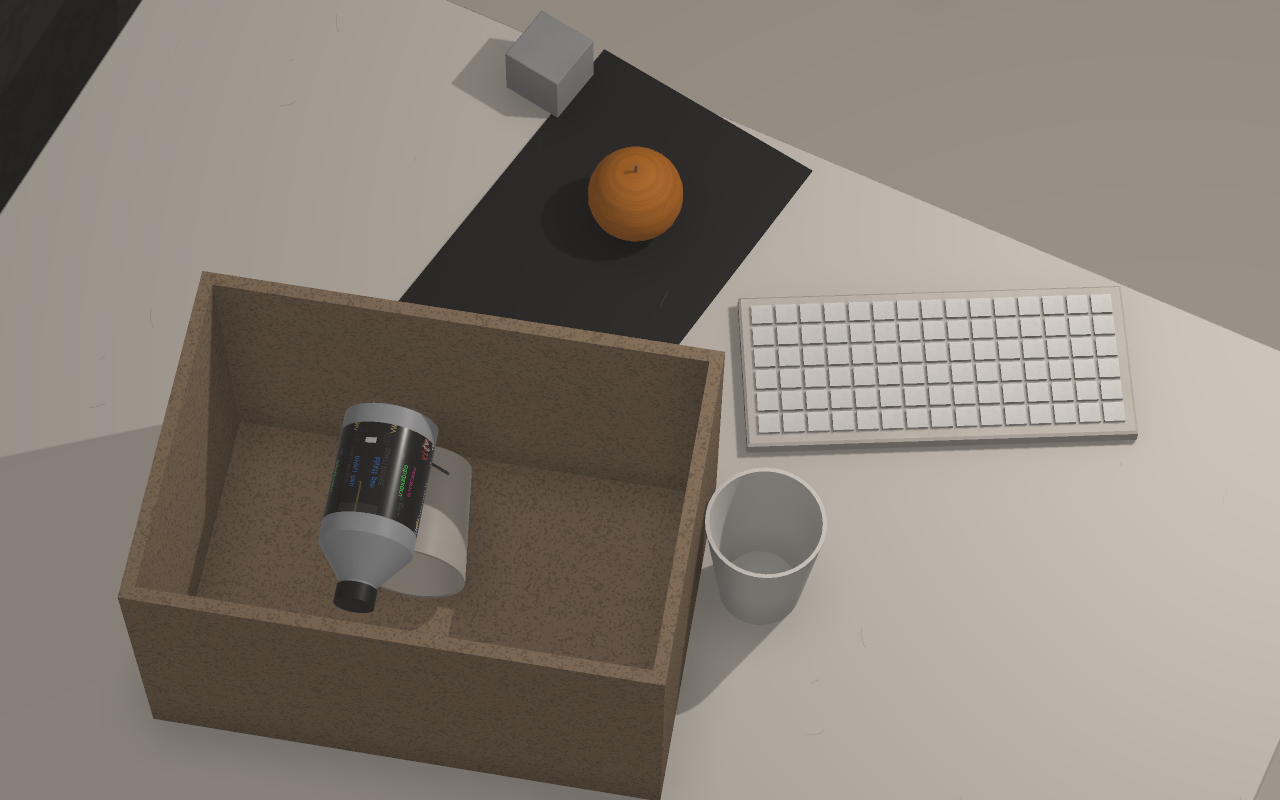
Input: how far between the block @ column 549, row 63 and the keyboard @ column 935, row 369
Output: ~0.40 m
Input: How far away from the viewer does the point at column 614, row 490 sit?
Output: ~2.71 m
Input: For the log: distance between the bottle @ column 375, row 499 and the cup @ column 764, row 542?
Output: ~0.32 m
